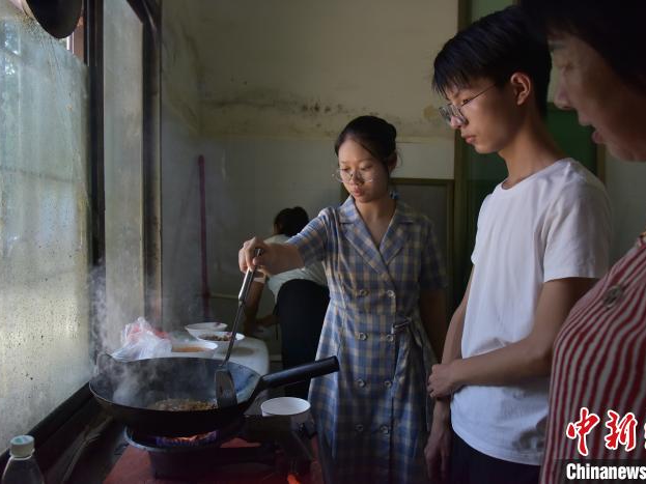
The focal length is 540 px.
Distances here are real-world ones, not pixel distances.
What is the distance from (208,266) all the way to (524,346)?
3.47 metres

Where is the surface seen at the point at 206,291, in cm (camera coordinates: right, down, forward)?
(-88, 38, 412)

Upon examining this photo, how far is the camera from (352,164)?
1.94 metres

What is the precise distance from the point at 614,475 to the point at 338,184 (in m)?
3.77

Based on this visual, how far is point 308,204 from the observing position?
4309 millimetres

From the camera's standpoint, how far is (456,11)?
436 centimetres

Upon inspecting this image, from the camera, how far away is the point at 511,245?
110 centimetres

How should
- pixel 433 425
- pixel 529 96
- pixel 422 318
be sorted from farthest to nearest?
pixel 422 318 → pixel 433 425 → pixel 529 96

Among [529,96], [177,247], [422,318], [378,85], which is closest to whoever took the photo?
[529,96]

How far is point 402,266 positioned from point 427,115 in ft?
9.00

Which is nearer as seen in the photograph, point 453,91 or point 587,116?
point 587,116

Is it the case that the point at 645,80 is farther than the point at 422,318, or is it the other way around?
the point at 422,318

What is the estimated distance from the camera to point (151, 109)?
9.40ft

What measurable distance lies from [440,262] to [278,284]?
1.65 meters

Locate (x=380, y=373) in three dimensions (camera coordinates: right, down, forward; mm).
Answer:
(193, 445, 1829)

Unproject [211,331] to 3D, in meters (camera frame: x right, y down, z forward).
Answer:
(-0.54, 0.43, 2.63)

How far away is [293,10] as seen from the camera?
4304mm

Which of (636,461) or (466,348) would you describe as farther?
(466,348)

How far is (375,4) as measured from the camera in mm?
4347

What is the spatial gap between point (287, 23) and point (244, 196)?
1.41m

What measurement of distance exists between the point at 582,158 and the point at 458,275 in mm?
1234

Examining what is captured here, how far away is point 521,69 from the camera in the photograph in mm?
1126

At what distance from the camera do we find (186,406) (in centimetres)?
134
